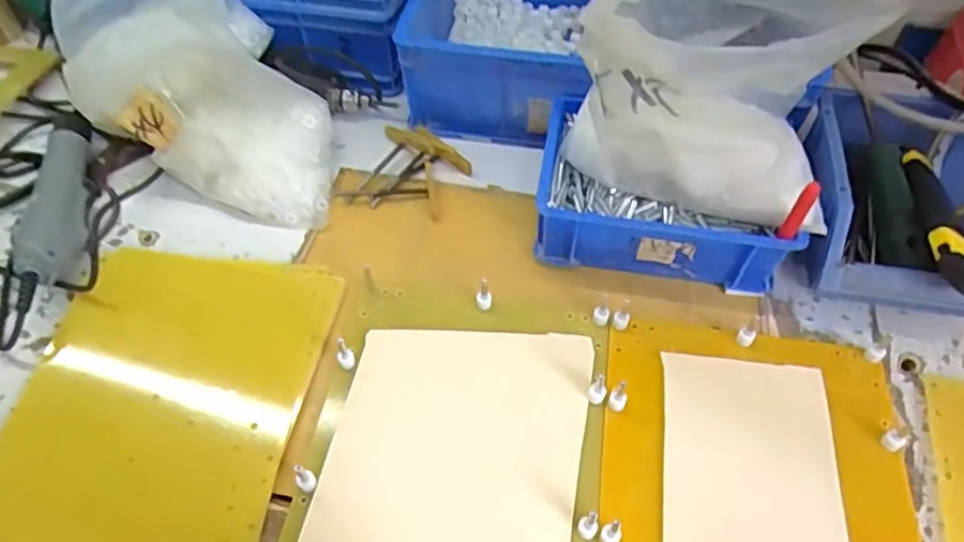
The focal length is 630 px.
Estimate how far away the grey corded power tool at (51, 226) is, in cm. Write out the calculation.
Opposite edges: (60, 116), (27, 312)
Physical size across the view ≈ 16.8 cm
Size in the image = √((60 − 27)² + (312 − 116)²) = 199 px
Depth = focal length × physical size / size in the image = 630 × 16.8 / 199 = 53.2 cm
